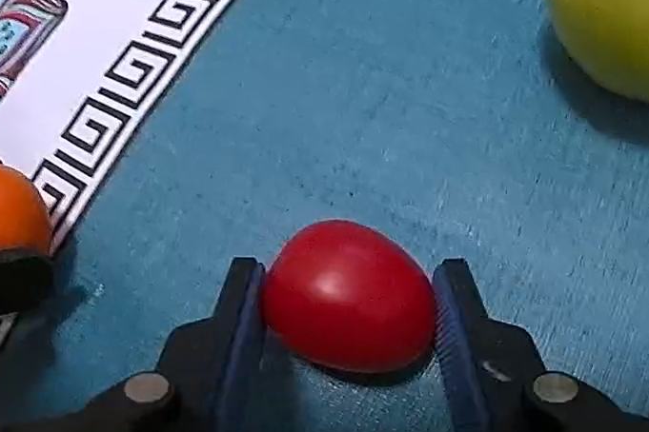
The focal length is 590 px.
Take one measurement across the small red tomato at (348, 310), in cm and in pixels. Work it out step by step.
Physical span ≈ 2.9 cm
Edge pixels: (329, 367), (375, 231)
Apparent span = √((375 - 329)² + (367 - 231)²) = 144 px
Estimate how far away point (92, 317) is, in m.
0.140
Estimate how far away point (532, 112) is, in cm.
14.9
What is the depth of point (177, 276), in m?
0.143
